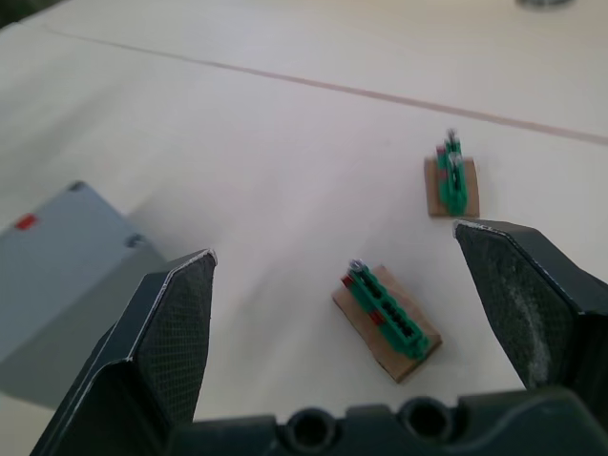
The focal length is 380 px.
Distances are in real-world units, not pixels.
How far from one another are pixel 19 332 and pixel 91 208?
0.059m

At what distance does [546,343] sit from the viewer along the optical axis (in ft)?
0.215

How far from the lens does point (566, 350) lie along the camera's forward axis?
0.061 meters

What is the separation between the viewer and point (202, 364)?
0.087 meters

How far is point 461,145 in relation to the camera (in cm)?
23.2

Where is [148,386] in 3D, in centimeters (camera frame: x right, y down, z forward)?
(-2.6, 2.6, 6.2)

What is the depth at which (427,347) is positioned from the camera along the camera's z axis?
0.487 feet

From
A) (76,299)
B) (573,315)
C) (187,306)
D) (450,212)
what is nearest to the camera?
(573,315)

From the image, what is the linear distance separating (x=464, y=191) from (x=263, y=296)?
0.112m

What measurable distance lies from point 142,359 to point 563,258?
77 millimetres

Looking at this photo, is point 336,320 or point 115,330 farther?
point 336,320

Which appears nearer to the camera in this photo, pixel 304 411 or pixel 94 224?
pixel 304 411

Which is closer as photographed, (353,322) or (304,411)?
(304,411)

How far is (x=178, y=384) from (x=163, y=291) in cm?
1.8

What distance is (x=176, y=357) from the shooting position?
73 millimetres

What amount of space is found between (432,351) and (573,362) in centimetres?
10.3

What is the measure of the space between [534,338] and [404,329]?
80 millimetres

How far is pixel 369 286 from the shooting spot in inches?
6.32

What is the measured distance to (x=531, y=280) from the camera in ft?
0.226

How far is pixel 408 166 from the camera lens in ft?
0.744

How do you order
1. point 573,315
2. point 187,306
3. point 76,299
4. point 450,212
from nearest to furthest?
point 573,315 < point 187,306 < point 76,299 < point 450,212

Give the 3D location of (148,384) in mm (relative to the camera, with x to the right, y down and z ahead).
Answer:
(-26, 26, 62)

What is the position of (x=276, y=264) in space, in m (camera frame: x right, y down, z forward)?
(-0.014, 0.019, 0.196)
